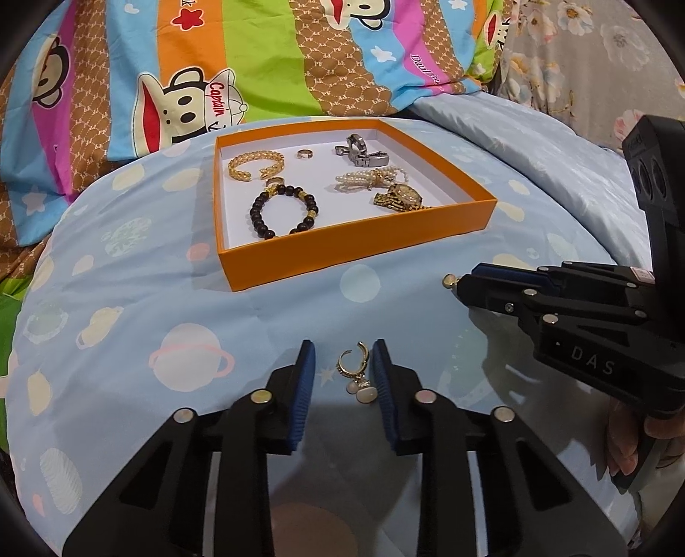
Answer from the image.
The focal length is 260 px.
**Question:** I need to know which is nearer the camera, the spot at column 319, row 180 or the spot at column 325, row 482.
**Answer:** the spot at column 325, row 482

**Question:** please estimate depth for the spot at column 430, row 416
Roughly is fine.
**Answer:** 68 millimetres

**Question:** Estimate, in the real 3D scene, the distance from the spot at column 325, row 482 to the spot at column 319, row 180. Roughly is fine.
**Answer:** 231 millimetres

**Question:** The spot at column 451, row 216 and the spot at column 472, row 326: distance? Roughly is fine.
**Answer:** 79 millimetres

